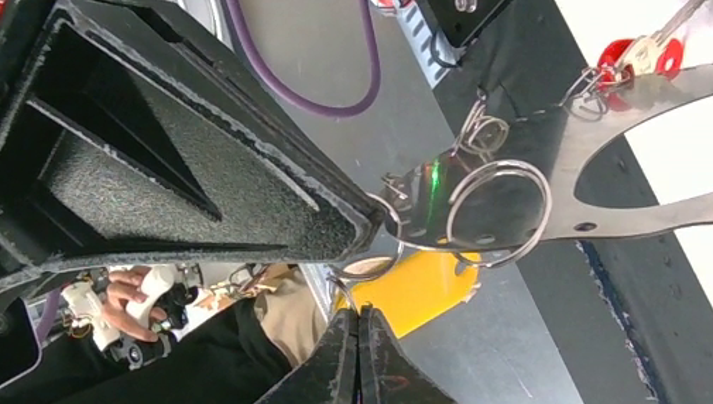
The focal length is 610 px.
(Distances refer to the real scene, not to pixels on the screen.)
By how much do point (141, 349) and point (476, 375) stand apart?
570 millimetres

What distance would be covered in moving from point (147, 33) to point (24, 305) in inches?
5.19

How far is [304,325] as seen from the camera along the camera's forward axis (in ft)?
2.981

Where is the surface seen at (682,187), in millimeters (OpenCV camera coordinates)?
(151, -7, 279)

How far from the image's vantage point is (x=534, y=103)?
344 millimetres

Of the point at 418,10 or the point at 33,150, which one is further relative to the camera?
the point at 418,10

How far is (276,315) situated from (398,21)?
2.005ft

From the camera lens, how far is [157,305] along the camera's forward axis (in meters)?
0.843

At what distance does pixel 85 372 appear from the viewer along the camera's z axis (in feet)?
3.284

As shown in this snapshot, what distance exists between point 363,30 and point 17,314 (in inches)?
13.13

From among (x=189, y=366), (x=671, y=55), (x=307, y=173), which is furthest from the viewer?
(x=189, y=366)

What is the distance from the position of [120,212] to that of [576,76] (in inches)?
9.48

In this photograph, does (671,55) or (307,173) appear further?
(671,55)

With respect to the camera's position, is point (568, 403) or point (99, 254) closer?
point (99, 254)

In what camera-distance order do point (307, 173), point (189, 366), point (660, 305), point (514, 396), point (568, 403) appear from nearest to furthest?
point (307, 173) < point (660, 305) < point (568, 403) < point (514, 396) < point (189, 366)

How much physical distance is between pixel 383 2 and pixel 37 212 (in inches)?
13.03

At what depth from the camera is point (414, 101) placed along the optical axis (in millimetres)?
448

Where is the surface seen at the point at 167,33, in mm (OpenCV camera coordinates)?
(-48, -42, 157)

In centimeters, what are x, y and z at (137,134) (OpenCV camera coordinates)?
(-5.3, -1.6, 14.9)

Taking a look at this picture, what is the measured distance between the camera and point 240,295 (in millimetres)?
1032

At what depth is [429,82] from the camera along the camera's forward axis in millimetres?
423

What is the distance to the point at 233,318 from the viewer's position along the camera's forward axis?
3.570 ft

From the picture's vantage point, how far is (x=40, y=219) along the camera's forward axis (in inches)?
6.21
